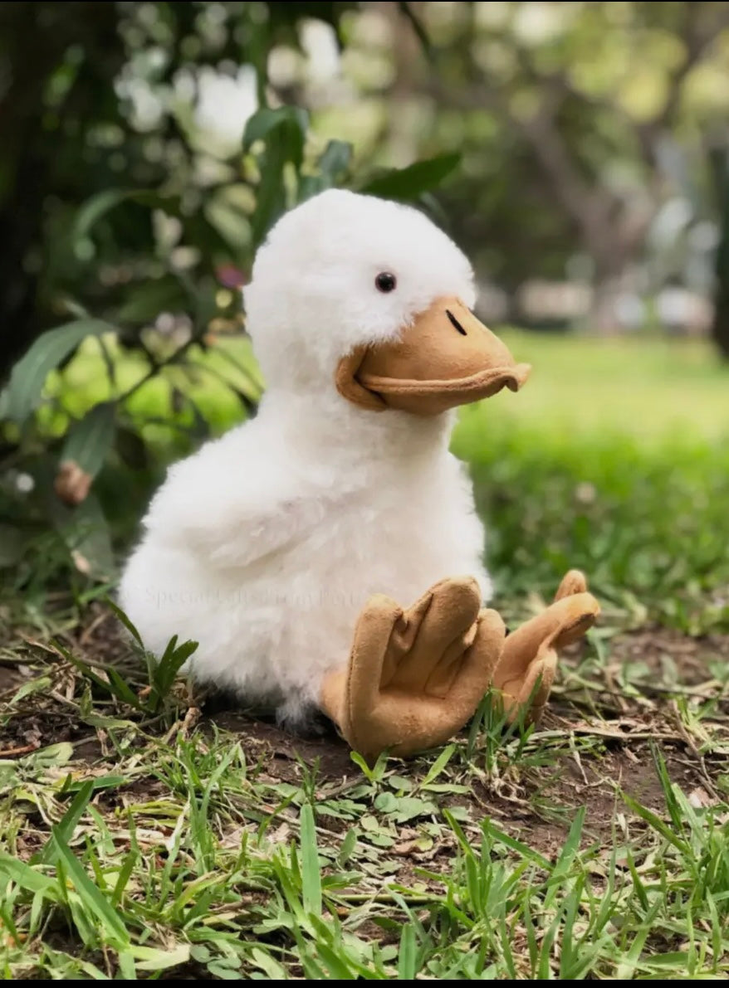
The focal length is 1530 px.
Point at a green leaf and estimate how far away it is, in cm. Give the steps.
Position in the image: (274, 160)
Opposite edges: (259, 243), (283, 107)
Apparent span = sqrt((283 - 259)^2 + (243 - 107)^2) = 138 px
True span: about 8.1 cm
Depth = focal length * true span / apparent span = 1530 * 8.1 / 138 = 89.8 cm
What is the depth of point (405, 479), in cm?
67.6
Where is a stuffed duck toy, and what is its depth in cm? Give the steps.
Position in the image: (349, 498)
Opposite edges: (349, 194), (349, 743)
Apparent span = 743 - 194 = 549 px
True span: about 24.0 cm
Depth = focal length * true span / apparent span = 1530 * 24.0 / 549 = 66.9 cm
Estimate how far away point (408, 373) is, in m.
0.653
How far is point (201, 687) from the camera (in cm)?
71.0
